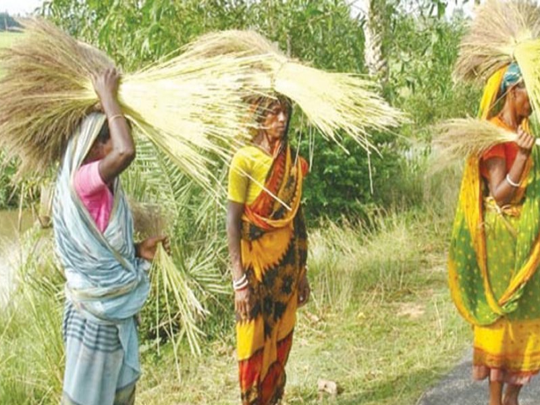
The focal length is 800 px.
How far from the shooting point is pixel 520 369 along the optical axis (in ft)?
12.0

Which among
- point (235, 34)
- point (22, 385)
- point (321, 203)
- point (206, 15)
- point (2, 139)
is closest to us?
point (2, 139)

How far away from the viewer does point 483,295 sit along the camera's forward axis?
366 centimetres

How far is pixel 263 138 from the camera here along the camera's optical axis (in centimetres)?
356

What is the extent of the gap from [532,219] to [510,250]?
17 centimetres

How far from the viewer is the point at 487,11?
4.00 m

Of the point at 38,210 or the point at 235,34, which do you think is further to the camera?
the point at 38,210

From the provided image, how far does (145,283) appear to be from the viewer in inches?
119

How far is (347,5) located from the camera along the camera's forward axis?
713 centimetres

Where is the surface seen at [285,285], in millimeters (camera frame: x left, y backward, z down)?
(-73, -3706, 381)

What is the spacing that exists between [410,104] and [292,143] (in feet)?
11.4

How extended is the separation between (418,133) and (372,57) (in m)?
1.63

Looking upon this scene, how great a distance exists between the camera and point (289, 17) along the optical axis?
263 inches

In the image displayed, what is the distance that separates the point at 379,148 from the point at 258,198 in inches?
177

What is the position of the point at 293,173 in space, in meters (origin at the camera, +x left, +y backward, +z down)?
(-0.11, -3.64, -0.13)

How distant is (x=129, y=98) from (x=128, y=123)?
0.11 m

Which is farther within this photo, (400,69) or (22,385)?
(400,69)

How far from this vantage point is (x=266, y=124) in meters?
3.54

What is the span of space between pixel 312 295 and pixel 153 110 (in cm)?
315

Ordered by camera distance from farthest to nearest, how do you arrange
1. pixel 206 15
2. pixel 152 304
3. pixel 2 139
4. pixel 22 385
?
pixel 206 15
pixel 152 304
pixel 22 385
pixel 2 139

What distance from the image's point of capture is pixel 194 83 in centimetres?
289

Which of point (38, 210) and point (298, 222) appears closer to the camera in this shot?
point (298, 222)

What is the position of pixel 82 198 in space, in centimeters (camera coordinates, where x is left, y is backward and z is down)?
(65, -278, -1)
